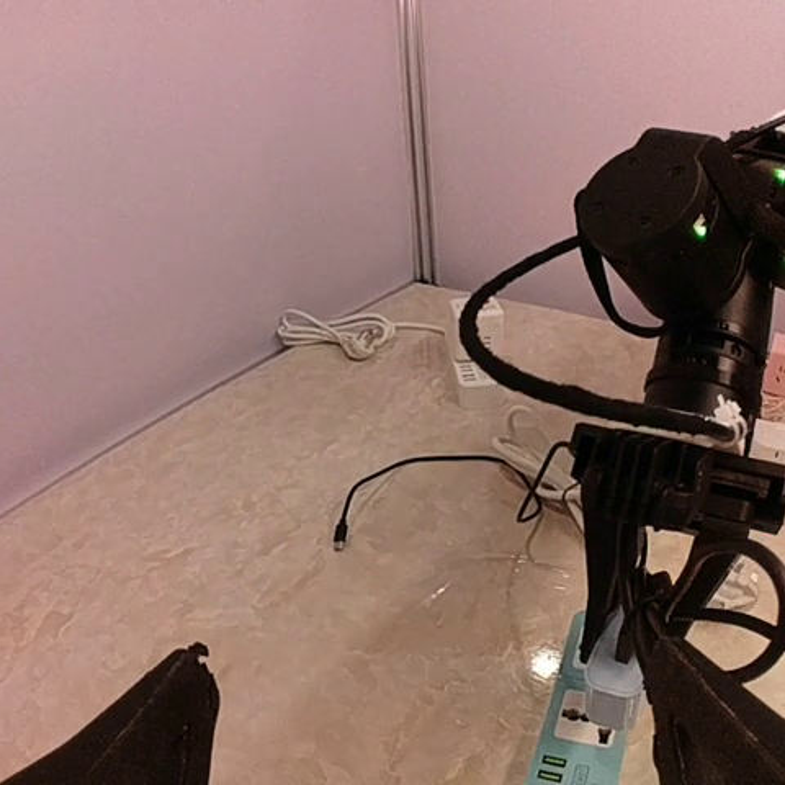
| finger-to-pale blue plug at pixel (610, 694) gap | 0.16 m |
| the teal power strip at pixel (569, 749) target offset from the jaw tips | 0.08 m to the right; 0.20 m down; 0.09 m forward |
